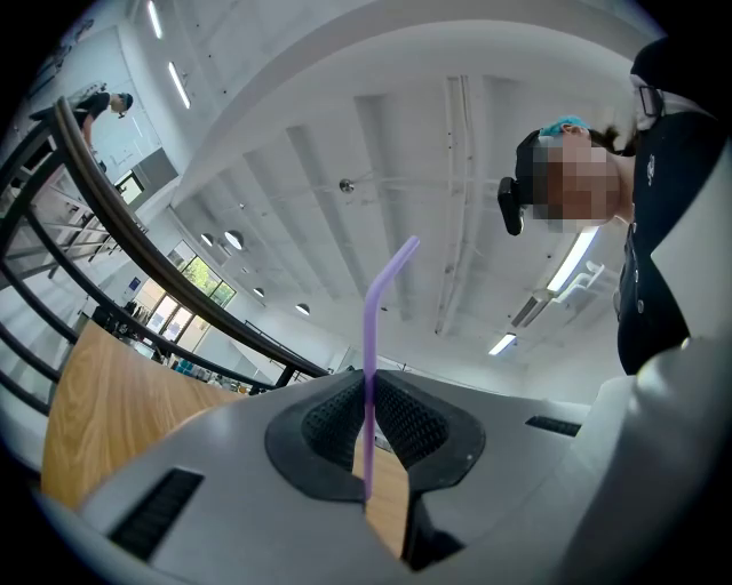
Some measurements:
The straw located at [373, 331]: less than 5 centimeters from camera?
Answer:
No.
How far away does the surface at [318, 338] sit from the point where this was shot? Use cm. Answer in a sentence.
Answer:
Seen from the camera, the surface at [318, 338] lies at a depth of 612.3 centimeters.
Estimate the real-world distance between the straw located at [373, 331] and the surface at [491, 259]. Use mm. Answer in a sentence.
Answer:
Between the straw located at [373, 331] and the surface at [491, 259], the distance is 3341 millimeters.
